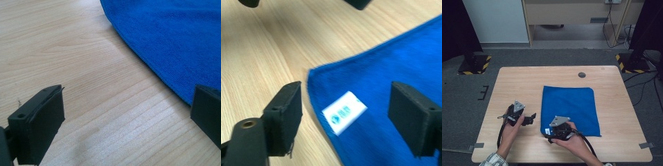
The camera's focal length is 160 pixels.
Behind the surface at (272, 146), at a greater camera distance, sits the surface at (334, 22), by 13.6 cm.
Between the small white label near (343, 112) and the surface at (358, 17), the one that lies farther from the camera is the surface at (358, 17).
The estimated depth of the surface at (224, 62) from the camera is 17.9 cm.
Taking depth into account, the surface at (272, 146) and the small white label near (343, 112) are 7.7 cm apart.
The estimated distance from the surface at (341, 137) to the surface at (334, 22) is 14.4 cm.
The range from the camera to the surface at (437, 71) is 15.3 cm.
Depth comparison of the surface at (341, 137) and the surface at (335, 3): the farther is the surface at (335, 3).
